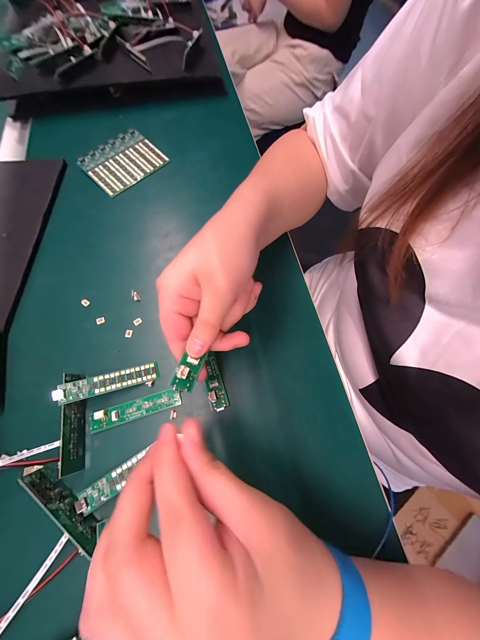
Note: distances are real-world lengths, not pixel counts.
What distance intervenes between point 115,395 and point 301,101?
1.00 m

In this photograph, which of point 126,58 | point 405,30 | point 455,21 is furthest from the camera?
point 126,58

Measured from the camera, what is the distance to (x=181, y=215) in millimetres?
311

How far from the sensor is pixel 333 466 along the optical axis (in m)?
0.20

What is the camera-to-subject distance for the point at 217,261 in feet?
0.52

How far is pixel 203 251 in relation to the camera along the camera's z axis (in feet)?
0.53

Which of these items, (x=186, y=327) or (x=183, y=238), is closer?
(x=186, y=327)

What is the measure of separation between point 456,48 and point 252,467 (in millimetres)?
331

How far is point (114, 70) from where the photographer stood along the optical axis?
36.5 cm

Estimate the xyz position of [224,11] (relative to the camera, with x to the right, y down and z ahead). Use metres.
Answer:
(-0.065, -1.270, 0.939)

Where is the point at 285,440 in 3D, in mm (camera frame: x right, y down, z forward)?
(44, 116, 219)

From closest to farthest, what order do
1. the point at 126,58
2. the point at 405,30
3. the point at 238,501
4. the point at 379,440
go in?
the point at 238,501 < the point at 405,30 < the point at 379,440 < the point at 126,58

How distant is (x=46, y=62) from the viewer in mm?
350

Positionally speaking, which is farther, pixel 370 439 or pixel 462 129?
pixel 370 439

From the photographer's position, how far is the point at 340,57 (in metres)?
0.67

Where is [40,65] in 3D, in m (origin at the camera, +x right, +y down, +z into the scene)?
(-0.310, -0.395, 0.355)

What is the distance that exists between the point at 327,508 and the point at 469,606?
0.328 ft

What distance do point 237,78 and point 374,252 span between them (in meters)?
0.87

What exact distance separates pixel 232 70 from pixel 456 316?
0.94 meters

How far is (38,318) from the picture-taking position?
0.826ft

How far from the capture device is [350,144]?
23.1 centimetres

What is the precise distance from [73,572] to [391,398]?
11.54 inches
